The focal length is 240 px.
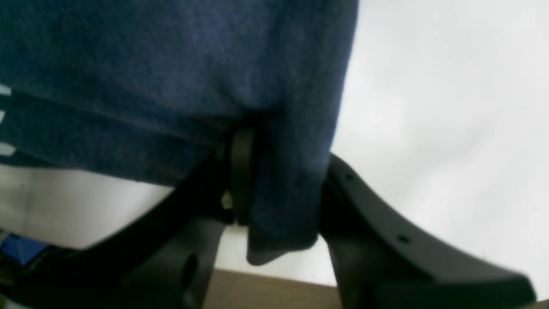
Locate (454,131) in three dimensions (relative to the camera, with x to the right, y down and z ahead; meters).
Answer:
(0.112, -0.015, 0.146)

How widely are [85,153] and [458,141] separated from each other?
21.0 cm

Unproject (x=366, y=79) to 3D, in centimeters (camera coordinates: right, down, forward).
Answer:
(5.2, -4.2, 13.2)

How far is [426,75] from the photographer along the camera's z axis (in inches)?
5.28

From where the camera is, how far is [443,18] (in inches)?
4.95

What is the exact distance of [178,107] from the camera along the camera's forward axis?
4.38 inches

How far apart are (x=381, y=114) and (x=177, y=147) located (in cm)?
11.5

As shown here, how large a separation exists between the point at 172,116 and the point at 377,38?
114mm

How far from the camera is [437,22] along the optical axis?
0.126 metres

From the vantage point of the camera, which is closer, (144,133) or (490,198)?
(144,133)

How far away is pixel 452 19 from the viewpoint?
0.415 feet

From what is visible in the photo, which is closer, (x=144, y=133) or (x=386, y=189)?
(x=144, y=133)

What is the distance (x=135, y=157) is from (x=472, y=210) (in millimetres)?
216

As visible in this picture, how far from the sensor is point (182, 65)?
11.0cm

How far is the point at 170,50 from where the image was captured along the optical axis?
109mm

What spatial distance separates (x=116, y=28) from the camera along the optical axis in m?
0.107

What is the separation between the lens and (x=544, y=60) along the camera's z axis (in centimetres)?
13.7

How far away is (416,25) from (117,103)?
0.157m

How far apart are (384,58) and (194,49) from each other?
10.0 cm

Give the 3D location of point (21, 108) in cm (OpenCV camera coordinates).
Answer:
(-11.8, -2.2, 10.7)

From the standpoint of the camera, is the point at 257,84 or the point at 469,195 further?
the point at 469,195
